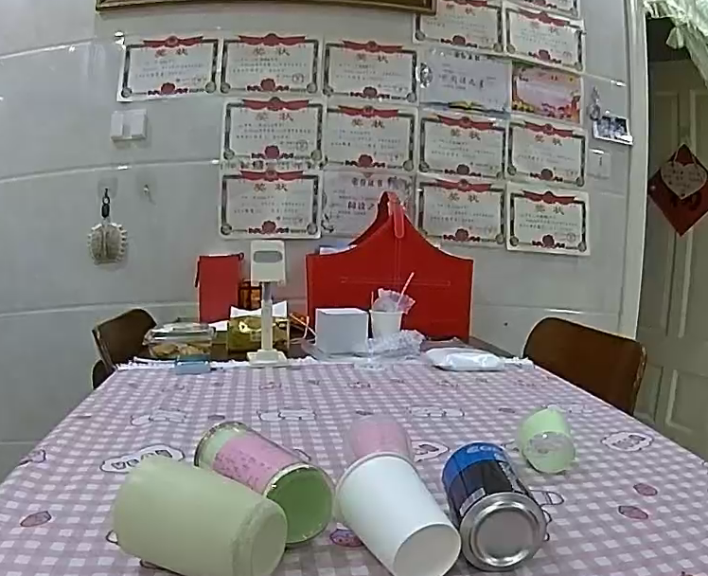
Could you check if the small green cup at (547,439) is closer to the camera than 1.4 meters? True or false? True
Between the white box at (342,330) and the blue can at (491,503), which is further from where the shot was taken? The white box
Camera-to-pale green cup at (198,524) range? About 0.35 meters
